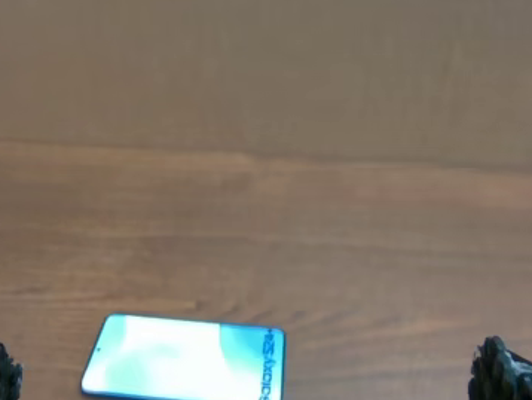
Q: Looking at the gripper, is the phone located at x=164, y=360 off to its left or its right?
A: left
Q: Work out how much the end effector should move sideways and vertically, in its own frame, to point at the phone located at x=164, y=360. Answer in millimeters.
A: left: 70 / down: 220
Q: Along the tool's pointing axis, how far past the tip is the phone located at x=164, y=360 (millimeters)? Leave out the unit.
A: 224
